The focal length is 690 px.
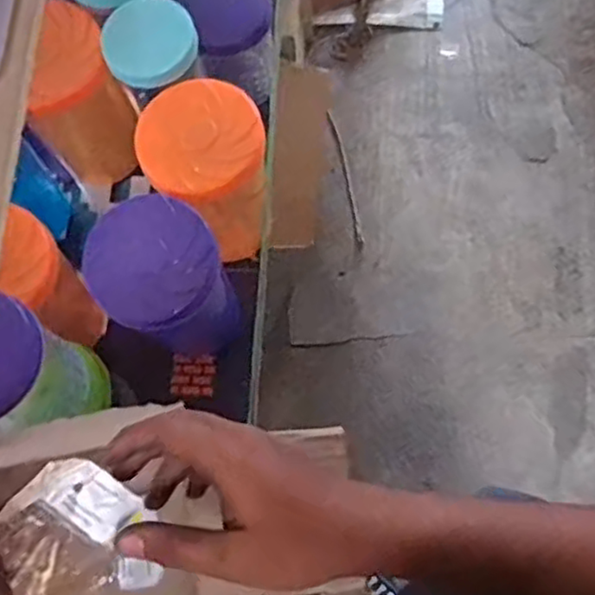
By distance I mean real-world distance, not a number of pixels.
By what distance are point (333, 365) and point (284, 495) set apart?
43.54 inches

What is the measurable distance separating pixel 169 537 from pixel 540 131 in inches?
56.33

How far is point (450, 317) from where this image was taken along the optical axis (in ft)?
4.776

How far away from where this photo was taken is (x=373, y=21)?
1.640 metres

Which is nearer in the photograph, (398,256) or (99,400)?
(99,400)

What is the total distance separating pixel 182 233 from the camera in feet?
2.027

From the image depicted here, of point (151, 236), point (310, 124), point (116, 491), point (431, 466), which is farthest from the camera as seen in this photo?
point (310, 124)

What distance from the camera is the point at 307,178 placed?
155.0cm

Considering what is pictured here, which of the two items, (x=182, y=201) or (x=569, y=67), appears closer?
(x=182, y=201)

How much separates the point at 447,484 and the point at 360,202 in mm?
621

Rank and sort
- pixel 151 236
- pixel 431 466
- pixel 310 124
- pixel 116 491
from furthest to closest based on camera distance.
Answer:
pixel 310 124 > pixel 431 466 > pixel 151 236 > pixel 116 491

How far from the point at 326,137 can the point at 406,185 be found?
0.681ft

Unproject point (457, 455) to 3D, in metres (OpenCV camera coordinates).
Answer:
(0.323, 0.319, 1.400)

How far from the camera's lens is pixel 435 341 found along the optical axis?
4.757 feet

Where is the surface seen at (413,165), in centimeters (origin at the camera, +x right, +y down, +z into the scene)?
(26.0, -29.5, 155.5)

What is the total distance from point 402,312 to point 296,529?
44.88 inches

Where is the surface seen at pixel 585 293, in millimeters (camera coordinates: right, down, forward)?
(600, -8, 1445)

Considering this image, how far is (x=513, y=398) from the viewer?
1403 millimetres

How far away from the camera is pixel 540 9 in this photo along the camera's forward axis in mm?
1638

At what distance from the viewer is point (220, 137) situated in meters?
0.650

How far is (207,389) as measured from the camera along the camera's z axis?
770 mm

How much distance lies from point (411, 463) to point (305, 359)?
0.990ft

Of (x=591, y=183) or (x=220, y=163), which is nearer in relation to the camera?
(x=220, y=163)
